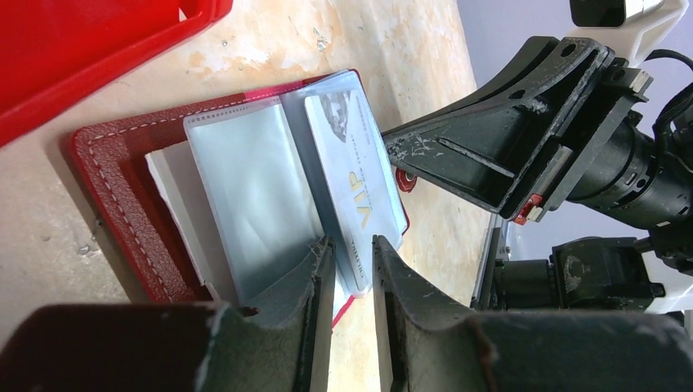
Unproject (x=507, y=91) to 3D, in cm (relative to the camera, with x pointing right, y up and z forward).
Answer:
(8.5, 5.8, 19.3)

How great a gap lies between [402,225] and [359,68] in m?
0.101

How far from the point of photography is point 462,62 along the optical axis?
0.500 meters

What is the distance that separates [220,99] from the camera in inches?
4.80

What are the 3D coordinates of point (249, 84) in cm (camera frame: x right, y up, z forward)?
(-3.9, 4.3, 13.5)

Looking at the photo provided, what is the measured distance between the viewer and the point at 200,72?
0.117 meters

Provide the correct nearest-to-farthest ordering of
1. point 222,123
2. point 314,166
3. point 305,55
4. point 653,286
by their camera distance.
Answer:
1. point 222,123
2. point 314,166
3. point 305,55
4. point 653,286

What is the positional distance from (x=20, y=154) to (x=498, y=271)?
1.456 ft

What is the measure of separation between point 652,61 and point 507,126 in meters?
0.522

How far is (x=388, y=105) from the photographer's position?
25.0 cm

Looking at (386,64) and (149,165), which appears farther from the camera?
(386,64)

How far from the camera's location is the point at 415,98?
30.2 cm

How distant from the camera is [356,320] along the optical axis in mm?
176

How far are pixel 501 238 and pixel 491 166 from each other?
1.143 ft

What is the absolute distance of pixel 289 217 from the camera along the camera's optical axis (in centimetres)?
12.6

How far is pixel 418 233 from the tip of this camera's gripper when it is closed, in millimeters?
125

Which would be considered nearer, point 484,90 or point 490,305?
point 484,90

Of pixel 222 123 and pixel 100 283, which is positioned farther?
pixel 222 123

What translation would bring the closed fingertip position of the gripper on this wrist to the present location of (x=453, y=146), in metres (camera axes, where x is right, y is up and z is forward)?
(0.056, 0.047, 0.048)

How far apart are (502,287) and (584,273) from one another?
0.285 feet

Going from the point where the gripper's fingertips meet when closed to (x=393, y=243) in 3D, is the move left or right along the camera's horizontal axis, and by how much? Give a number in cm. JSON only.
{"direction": "right", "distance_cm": 2.2}

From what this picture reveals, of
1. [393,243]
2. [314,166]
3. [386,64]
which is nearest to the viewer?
[314,166]

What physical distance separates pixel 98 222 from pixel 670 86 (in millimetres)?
725

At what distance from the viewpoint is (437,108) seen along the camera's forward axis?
36.0 centimetres

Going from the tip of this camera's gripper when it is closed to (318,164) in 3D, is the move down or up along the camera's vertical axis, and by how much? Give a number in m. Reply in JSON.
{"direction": "up", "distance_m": 0.032}

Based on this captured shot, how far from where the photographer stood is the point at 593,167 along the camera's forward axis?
19.9cm

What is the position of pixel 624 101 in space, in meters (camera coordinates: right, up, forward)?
(0.136, 0.047, 0.174)
